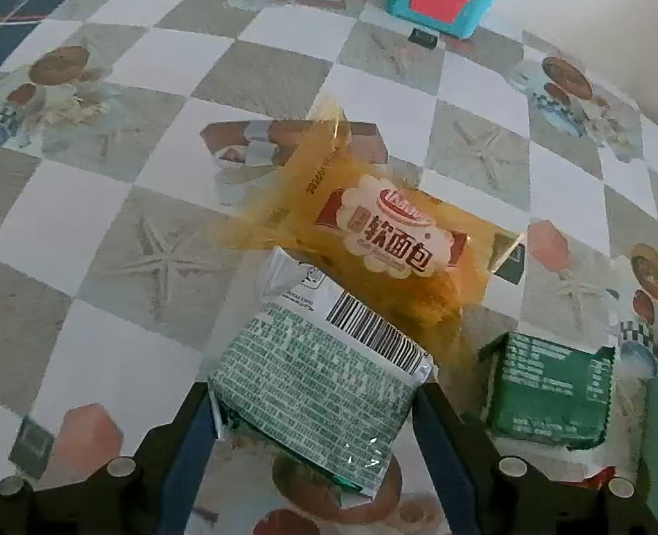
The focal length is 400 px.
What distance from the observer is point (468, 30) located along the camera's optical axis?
24.5 cm

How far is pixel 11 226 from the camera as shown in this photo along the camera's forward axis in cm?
15.4

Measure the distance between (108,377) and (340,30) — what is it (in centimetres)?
25.0

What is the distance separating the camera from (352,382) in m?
0.116

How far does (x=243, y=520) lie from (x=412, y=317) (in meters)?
0.102

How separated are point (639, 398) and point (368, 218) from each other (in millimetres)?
199

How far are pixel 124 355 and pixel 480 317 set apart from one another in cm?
15.7

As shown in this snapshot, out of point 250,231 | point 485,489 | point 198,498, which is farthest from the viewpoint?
point 250,231

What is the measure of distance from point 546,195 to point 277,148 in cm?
15.7

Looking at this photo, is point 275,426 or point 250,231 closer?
point 275,426

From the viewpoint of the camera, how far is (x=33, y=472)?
0.117 metres

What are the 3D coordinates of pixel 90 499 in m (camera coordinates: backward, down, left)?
(-0.058, 0.046, 0.047)

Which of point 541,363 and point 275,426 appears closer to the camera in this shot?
point 275,426

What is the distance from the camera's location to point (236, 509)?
0.423 ft

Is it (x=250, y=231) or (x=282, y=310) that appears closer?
(x=282, y=310)

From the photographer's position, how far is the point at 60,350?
139 millimetres

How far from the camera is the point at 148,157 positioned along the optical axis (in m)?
0.179

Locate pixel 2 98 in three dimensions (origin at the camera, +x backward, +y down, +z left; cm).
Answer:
(-18.2, -12.1, 22.1)

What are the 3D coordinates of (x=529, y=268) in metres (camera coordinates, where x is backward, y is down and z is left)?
(-0.187, -0.001, -0.105)

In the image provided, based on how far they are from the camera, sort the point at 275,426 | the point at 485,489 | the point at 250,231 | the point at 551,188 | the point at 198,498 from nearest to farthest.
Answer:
the point at 485,489
the point at 275,426
the point at 198,498
the point at 250,231
the point at 551,188

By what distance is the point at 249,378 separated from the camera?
0.364ft

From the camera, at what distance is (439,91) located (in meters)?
0.225

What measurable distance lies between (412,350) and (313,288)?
3.8cm
